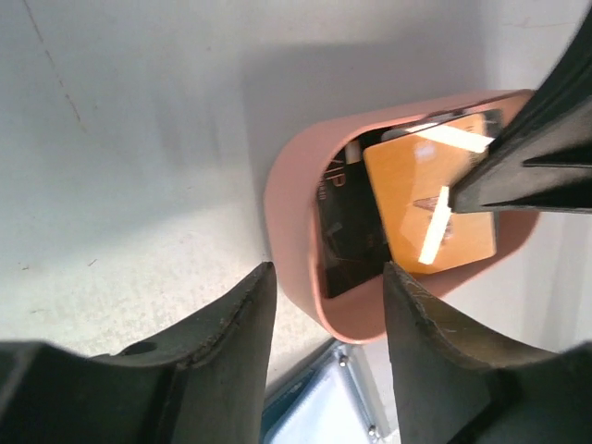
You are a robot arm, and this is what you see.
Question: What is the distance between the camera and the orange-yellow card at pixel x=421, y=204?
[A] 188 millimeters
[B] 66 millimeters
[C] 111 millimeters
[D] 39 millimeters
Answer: [A]

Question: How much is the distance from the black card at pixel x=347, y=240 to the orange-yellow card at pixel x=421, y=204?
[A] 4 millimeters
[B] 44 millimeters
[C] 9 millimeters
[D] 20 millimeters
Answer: [B]

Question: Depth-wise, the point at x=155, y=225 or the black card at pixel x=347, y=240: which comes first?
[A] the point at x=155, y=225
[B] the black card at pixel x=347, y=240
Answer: [A]

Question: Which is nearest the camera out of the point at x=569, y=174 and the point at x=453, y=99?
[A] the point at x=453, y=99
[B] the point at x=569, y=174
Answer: [B]

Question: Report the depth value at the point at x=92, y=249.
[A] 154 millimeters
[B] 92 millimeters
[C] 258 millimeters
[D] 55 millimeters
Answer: [A]

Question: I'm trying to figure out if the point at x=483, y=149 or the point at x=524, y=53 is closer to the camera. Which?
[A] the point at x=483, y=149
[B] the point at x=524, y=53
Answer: [A]

